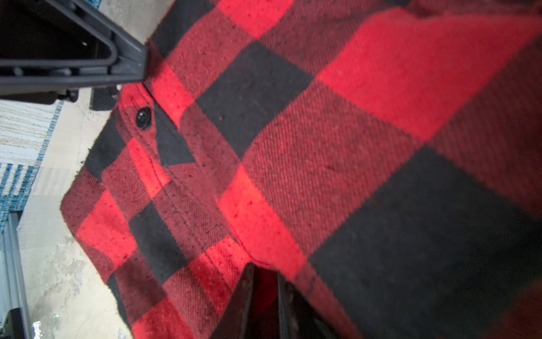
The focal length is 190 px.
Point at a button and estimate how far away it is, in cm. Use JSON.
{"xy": [144, 114], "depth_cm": 12.3}
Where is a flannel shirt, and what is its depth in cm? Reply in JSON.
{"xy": [334, 154], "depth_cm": 6.7}
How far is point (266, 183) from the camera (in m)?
0.078
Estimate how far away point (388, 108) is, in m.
0.060
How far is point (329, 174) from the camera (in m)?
0.068
